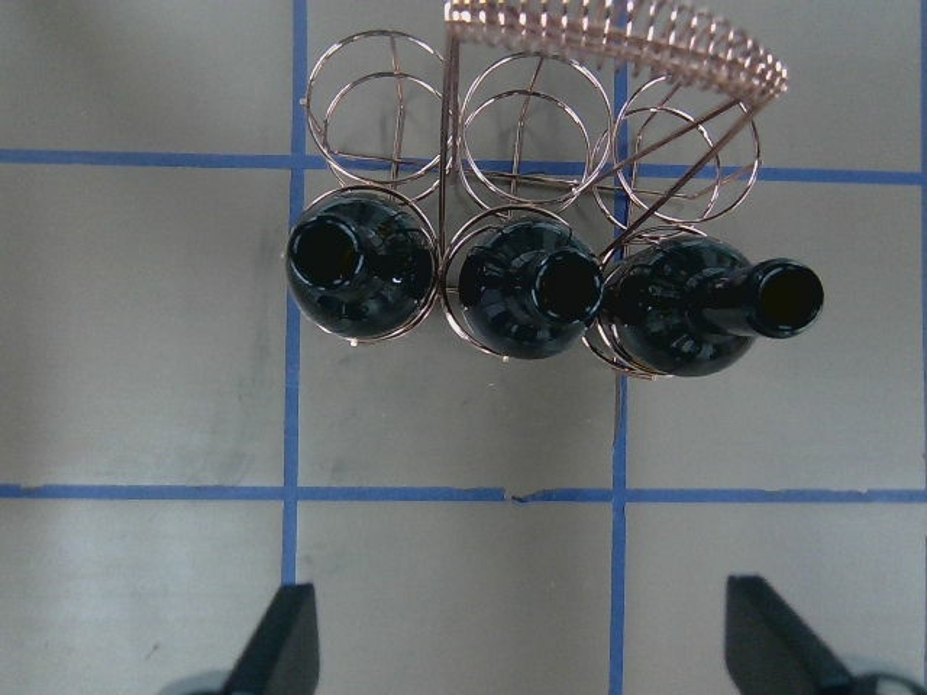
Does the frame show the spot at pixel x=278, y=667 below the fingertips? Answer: yes
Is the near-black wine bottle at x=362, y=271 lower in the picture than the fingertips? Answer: no
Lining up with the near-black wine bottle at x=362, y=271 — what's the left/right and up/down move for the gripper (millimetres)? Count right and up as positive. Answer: [-48, 78]
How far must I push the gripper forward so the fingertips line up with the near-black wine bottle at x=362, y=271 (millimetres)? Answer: 80
